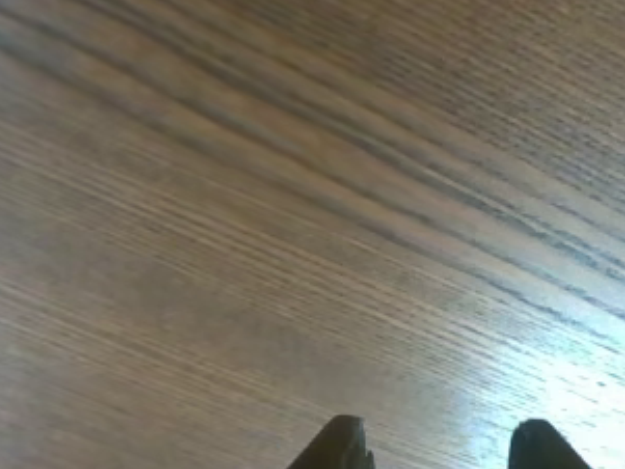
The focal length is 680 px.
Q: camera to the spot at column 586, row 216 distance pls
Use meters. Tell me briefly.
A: 0.172 m or so.
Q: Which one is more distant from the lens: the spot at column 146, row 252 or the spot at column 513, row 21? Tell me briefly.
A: That would be the spot at column 146, row 252.
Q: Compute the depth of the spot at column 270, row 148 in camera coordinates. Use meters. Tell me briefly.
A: The spot at column 270, row 148 sits about 0.181 m away.
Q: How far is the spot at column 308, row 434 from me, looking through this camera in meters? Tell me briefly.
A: The spot at column 308, row 434 sits about 0.222 m away.
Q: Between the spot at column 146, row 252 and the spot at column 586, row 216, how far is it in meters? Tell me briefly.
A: Close to 0.123 m.
